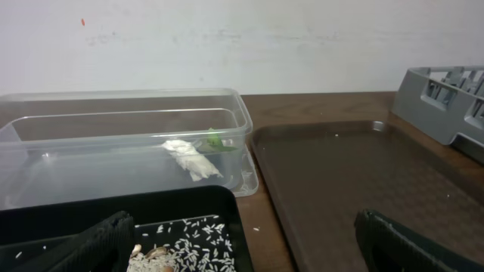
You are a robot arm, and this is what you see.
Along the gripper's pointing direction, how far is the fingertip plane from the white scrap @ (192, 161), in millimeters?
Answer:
Around 177 millimeters to go.
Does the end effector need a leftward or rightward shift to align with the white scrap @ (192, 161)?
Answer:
Confirmed: left.
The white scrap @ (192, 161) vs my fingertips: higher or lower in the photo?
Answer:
In the photo, the white scrap @ (192, 161) appears higher than the fingertips.
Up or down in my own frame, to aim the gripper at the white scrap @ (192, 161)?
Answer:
Move the gripper down.
